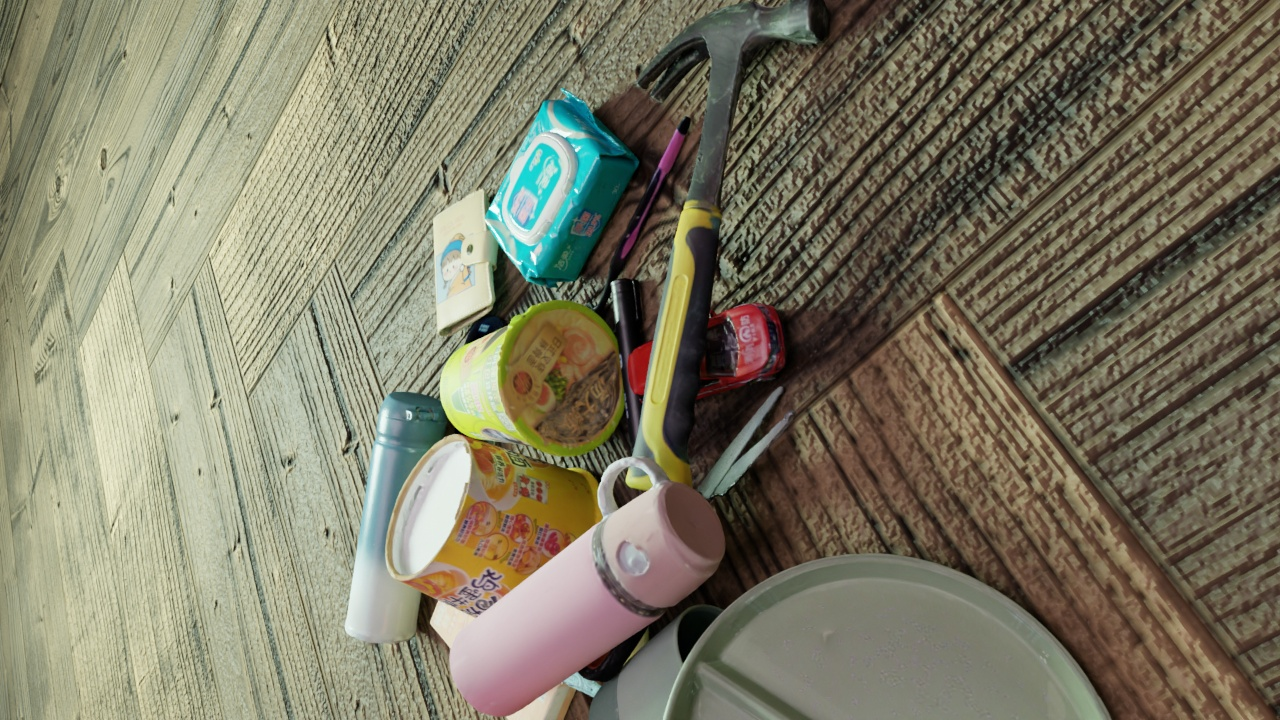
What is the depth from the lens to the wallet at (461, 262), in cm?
81.7
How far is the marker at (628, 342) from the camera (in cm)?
66.9
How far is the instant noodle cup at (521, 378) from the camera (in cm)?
69.5
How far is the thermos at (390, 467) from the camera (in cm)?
82.9
